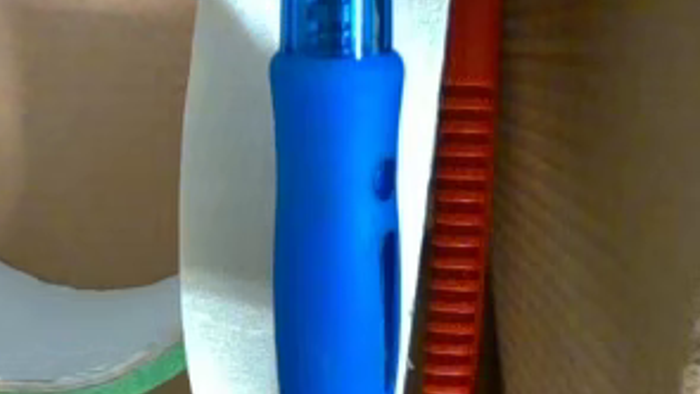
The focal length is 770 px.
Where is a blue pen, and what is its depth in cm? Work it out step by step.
Position in the image: (338, 72)
Endpoints: (276, 313), (397, 313)
Size in pixels = 397 - 276 = 121 px
Physical size ≈ 1.1 cm
Distance = focal length · physical size / size in pixels = 770 · 1.1 / 121 = 7.0 cm
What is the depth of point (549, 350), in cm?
12.2
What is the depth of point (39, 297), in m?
0.166
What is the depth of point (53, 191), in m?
0.168
